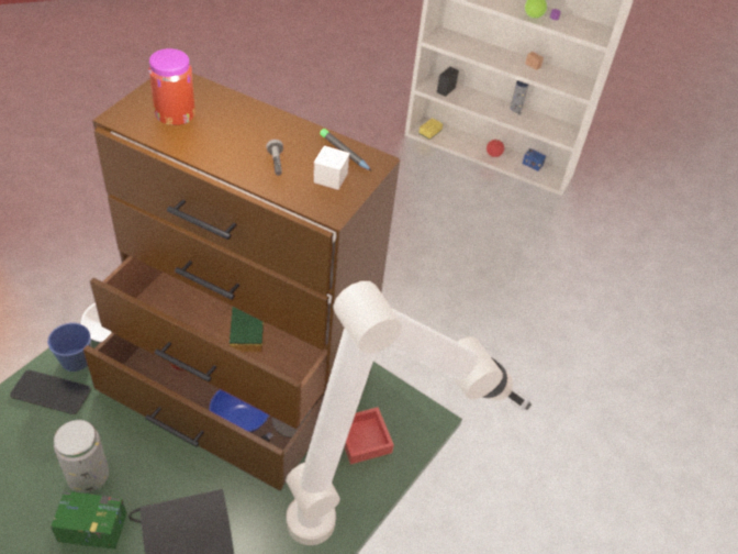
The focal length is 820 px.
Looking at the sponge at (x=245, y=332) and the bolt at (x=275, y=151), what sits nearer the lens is the bolt.
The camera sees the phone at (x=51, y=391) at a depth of 179 cm.
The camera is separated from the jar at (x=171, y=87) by 139 cm.
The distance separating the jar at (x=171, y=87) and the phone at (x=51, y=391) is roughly 78 cm.
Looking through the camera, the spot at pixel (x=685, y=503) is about 255 cm away.
